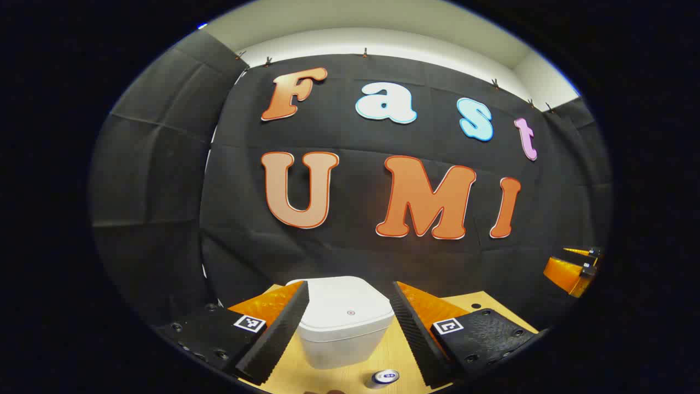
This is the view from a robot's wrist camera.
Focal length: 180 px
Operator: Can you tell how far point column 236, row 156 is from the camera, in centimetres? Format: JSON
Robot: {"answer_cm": 62.3}
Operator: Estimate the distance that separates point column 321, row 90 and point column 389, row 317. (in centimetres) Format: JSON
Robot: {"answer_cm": 88.8}
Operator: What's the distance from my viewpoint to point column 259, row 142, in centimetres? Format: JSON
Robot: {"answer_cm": 64.2}
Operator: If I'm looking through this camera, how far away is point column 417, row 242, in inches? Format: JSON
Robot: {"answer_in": 24.2}
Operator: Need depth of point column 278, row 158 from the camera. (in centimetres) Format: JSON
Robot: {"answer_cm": 63.3}
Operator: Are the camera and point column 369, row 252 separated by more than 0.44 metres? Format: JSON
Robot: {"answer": true}
